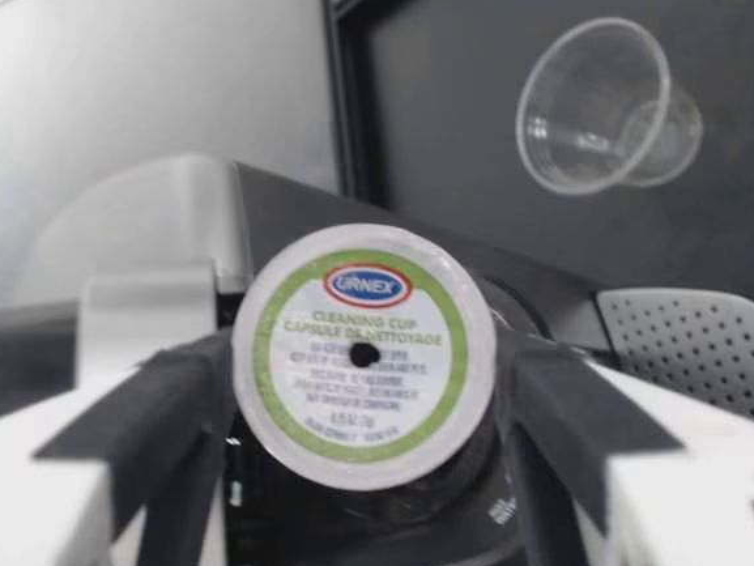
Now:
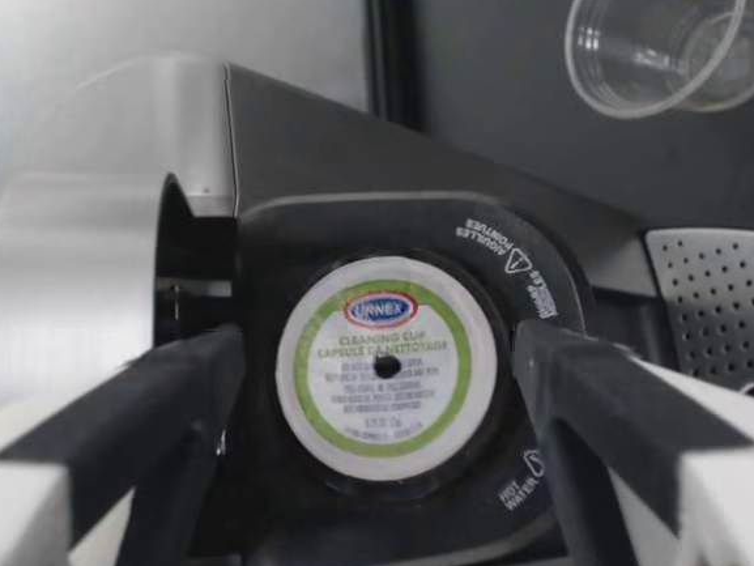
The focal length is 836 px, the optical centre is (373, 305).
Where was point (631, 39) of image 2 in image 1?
[574, 127]
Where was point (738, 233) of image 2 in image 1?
[678, 291]
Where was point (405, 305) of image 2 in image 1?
moved
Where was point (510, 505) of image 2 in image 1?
[499, 520]
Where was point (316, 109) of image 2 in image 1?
[311, 199]
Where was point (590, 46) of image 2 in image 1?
[538, 134]
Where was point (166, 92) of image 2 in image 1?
[182, 189]
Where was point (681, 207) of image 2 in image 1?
[627, 270]
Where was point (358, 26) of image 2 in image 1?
[327, 116]
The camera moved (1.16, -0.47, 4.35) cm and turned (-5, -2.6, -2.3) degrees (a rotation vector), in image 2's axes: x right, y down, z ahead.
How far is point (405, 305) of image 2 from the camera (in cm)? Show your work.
In image 1: it moved, so can't triangulate
Depth by eye ≈ 19.2 cm
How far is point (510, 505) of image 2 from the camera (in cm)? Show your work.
In image 1: (499, 520)
Lens distortion: small
Without the rotation = (499, 520) rotated by (5, 2.6, 2.3) degrees = (528, 451)
Shift in y = 451 - 505 = -54 px
Pixels from centre = 451 - 305 = 146 px
Depth = (focal length * move down - pixels from centre * move ahead) / shift = (836 * (-0.47) - 146 * 4.35) / (-54) = (-392.92 - 635.1) / (-54) = -1028.02 / (-54) = 19.0 cm
